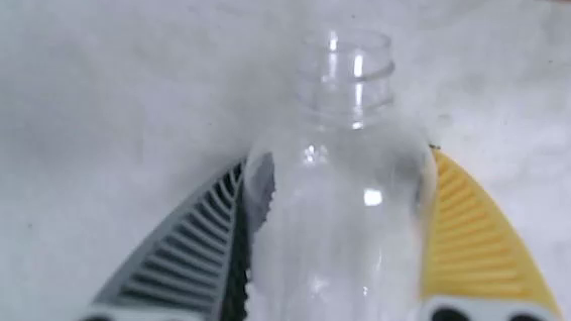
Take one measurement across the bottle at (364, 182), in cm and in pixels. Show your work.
Actual size ≈ 5.7 cm
Opposite edges: (244, 182), (435, 182)
Size in the image = 435 - 244 = 191 px
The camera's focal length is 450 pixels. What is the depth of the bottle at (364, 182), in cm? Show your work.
Depth = focal length · actual size / size in the image = 450 · 5.7 / 191 = 13.4 cm
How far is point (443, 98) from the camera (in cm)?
12.0
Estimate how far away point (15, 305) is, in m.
0.142
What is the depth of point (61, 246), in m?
0.135
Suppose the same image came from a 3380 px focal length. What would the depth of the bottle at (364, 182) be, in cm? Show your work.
Depth = focal length · actual size / size in the image = 3380 · 5.7 / 191 = 100.9 cm
